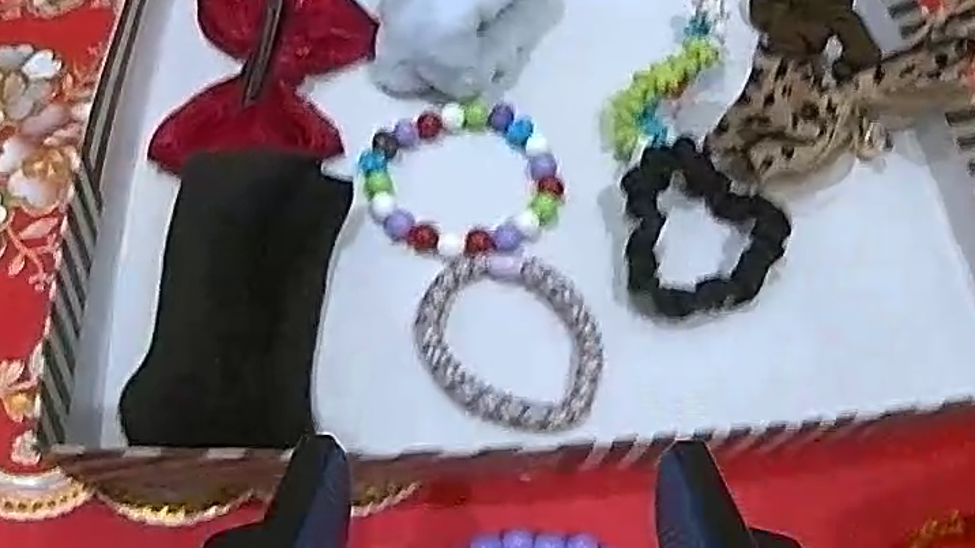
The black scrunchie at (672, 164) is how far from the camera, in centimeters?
28.1
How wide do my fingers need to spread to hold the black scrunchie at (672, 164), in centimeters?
5.8
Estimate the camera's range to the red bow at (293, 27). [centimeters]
30.8
